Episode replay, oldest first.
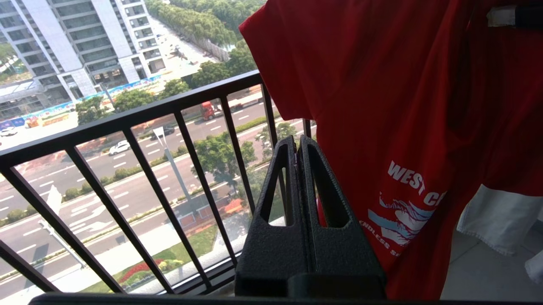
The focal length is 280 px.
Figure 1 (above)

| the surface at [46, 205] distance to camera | 27 inches |
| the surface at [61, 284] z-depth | 32 inches |
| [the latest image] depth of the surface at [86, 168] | 28 inches |
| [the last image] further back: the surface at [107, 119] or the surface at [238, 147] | the surface at [238, 147] |
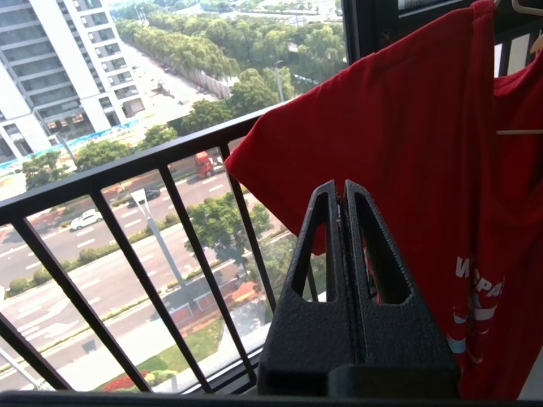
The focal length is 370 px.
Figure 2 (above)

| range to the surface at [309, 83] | 34 inches |
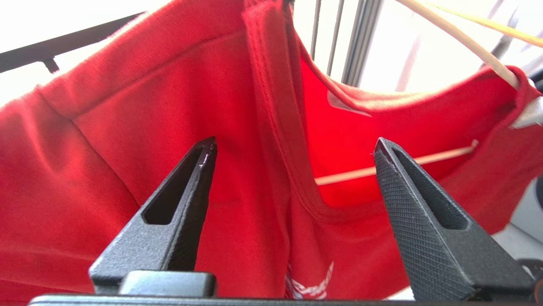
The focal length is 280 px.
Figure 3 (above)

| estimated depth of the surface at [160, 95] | 6 inches |
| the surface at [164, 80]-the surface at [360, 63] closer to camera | the surface at [164, 80] |
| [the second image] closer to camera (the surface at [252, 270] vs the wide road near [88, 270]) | the wide road near [88, 270] |
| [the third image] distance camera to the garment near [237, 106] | 6 inches |
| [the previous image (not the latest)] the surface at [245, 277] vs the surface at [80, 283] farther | the surface at [245, 277] |
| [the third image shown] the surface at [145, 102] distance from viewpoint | 6 inches |
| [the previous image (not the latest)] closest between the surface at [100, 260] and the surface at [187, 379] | the surface at [100, 260] |
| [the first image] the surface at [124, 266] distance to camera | 34 inches |
